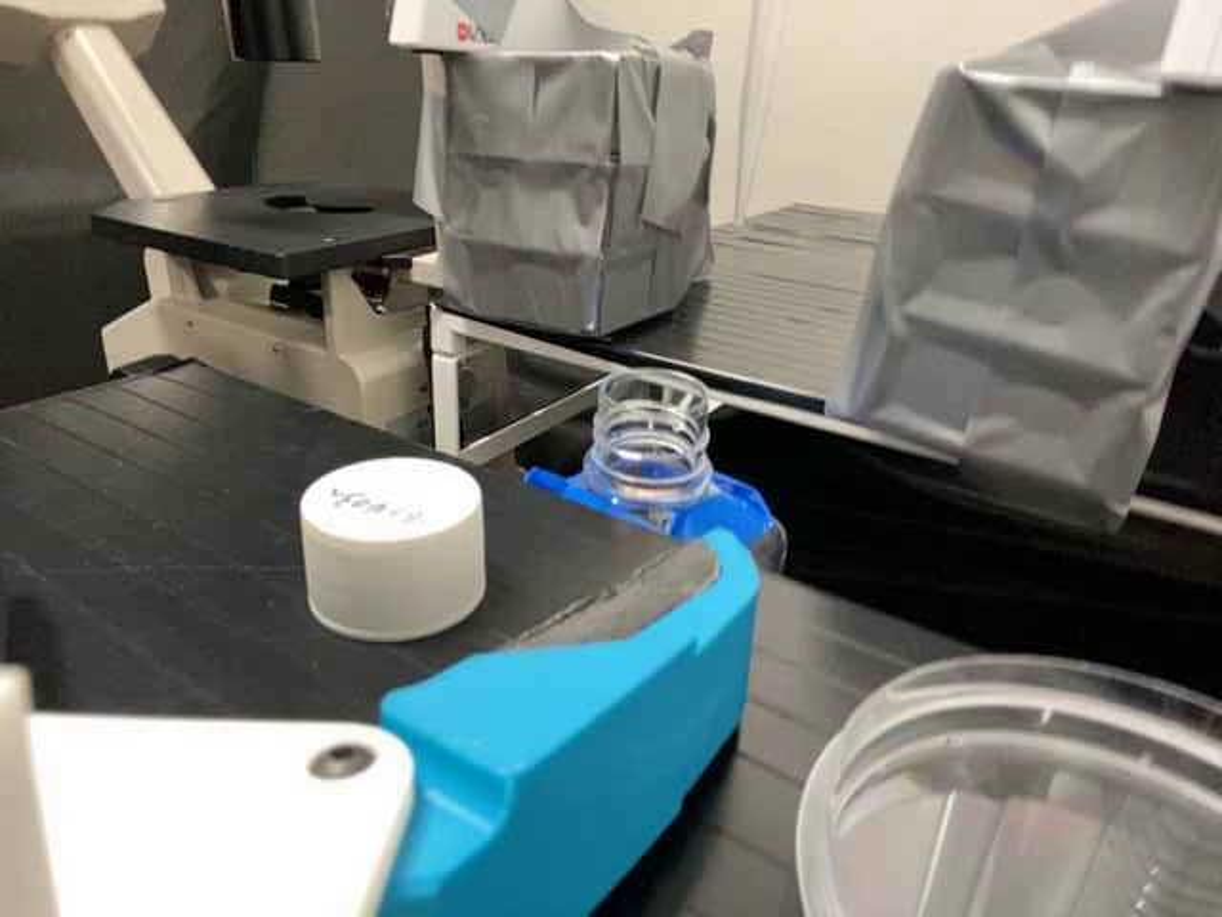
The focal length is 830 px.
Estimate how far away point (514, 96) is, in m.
0.347
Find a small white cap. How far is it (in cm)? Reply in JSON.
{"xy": [392, 526], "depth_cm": 17.3}
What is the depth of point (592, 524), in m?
0.230
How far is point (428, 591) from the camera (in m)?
0.177
